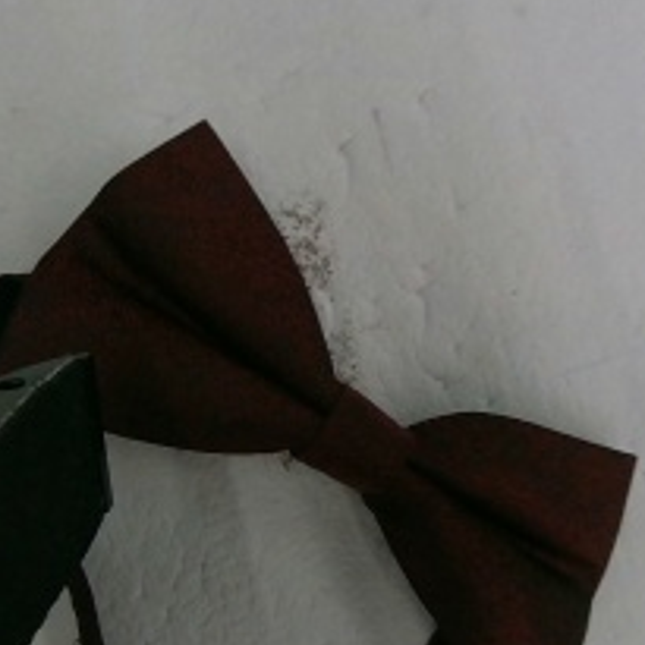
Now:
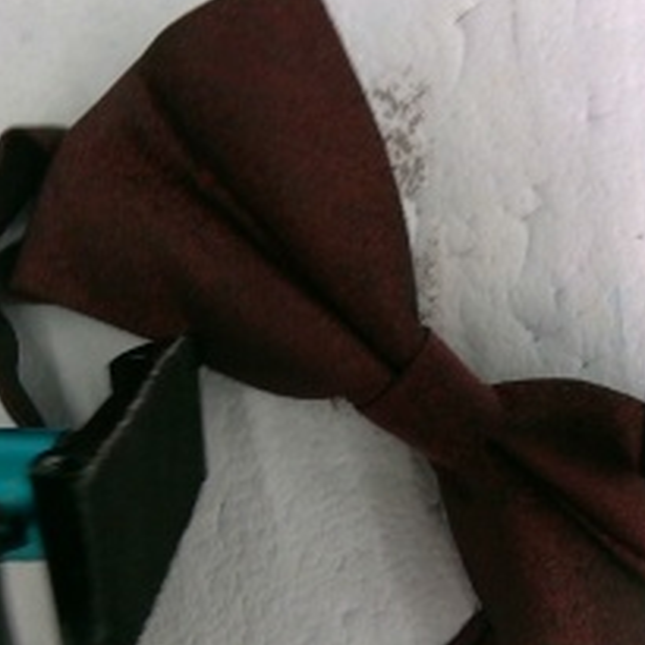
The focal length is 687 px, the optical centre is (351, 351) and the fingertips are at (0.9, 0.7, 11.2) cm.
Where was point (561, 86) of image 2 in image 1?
[429, 186]
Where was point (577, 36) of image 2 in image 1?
[435, 147]
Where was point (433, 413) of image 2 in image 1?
[358, 444]
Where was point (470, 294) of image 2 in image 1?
[384, 358]
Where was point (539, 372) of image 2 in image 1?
[450, 411]
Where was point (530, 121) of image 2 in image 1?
[409, 216]
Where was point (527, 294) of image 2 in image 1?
[431, 352]
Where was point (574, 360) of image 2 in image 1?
[480, 400]
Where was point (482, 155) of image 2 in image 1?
[376, 248]
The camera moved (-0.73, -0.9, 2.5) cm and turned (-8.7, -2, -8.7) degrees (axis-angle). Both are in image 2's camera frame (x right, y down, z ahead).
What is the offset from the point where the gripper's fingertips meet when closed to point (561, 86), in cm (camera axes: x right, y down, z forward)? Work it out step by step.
Same point in image 1: (429, 186)
Lens distortion: small
Without the rotation = (429, 186) rotated by (8.7, 2, 8.7) degrees = (491, 86)
Parallax in x = 491 - 561 = -70 px
Pixels from centre = 491 - 351 = 140 px
Depth = (focal length * move right - pixels from centre * move ahead) / parallax = (687 * (-0.73) - 140 * 2.5) / (-70) = (-501.51 - 350) / (-70) = -851.51 / (-70) = 12.2 cm
Right of the camera = (x - centre x) * depth / focal length = (561 - 351) * 12.2 / 687 = 3.7 cm
Down from the camera = (y - centre y) * depth / focal length = (86 - 351) * 12.2 / 687 = -4.7 cm
From the fingertips = (right, down, depth) - fingertips = (3.7, -4.7, 12.2) - (0.9, 0.7, 11.2) = (2.8, -5.4, 1.0) cm
If I closed now, would that point be between the fingertips? no
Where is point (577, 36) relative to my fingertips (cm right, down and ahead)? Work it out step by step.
Same point in image 1: (435, 147)
Lens distortion: small
Without the rotation = (435, 147) rotated by (8.7, 2, 8.7) degrees = (505, 44)
Parallax in x = 505 - 577 = -72 px
Pixels from centre = 505 - 351 = 154 px
Depth = (focal length * move right - pixels from centre * move ahead) / parallax = (687 * (-0.73) - 154 * 2.5) / (-72) = (-501.51 - 385) / (-72) = -886.51 / (-72) = 12.3 cm
Right of the camera = (x - centre x) * depth / focal length = (577 - 351) * 12.3 / 687 = 4.0 cm
Down from the camera = (y - centre y) * depth / focal length = (36 - 351) * 12.3 / 687 = -5.6 cm
From the fingertips = (right, down, depth) - fingertips = (4.0, -5.6, 12.3) - (0.9, 0.7, 11.2) = (3.1, -6.3, 1.1) cm
If I closed now, would that point be between the fingertips? no
